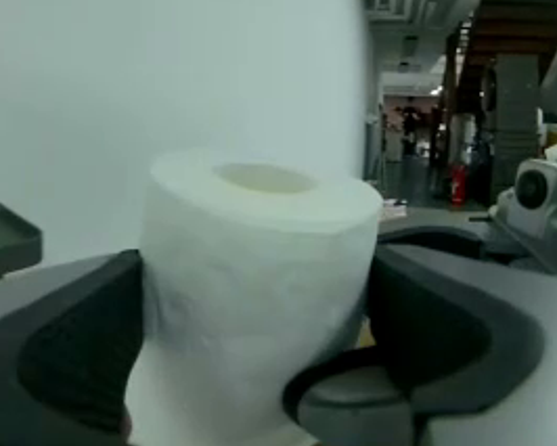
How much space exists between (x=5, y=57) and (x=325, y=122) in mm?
1484

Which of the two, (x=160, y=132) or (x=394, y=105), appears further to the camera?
(x=394, y=105)

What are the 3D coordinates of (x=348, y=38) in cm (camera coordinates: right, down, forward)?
(52.7, -124.2, 192.8)

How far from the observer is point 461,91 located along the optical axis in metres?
3.921

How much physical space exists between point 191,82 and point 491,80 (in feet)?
11.725

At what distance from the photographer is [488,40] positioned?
2.947 m

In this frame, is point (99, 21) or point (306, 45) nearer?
point (99, 21)

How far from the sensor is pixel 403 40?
3765 mm

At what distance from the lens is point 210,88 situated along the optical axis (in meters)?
0.537

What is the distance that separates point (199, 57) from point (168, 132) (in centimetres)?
15.4

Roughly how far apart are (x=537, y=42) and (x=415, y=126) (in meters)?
2.210

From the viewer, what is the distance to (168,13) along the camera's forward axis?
0.379 m

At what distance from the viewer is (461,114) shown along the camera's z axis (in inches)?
150.86

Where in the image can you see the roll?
(260, 285)

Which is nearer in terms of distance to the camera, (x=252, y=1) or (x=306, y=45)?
(x=252, y=1)

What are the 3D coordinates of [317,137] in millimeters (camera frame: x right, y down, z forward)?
(184, -385, 1427)

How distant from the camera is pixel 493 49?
3019 millimetres

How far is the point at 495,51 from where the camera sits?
303.6 centimetres
